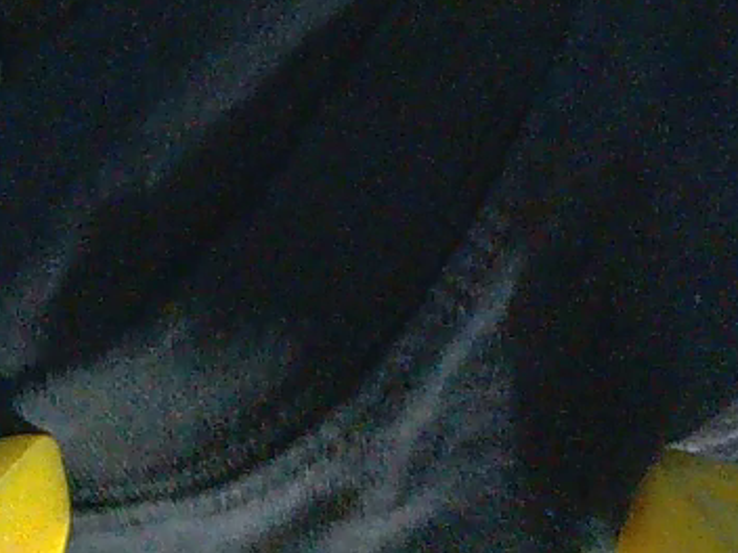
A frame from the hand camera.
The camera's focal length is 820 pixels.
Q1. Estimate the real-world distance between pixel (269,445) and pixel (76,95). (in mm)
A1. 49 mm

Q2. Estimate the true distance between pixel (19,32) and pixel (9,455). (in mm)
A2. 53 mm

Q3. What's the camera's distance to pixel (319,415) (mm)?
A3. 95 mm

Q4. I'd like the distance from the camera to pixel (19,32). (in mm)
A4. 101 mm

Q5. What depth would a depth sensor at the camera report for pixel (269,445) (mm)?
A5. 95 mm

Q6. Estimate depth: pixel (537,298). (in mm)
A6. 101 mm

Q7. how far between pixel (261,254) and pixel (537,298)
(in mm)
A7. 34 mm

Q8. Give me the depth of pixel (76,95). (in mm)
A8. 99 mm

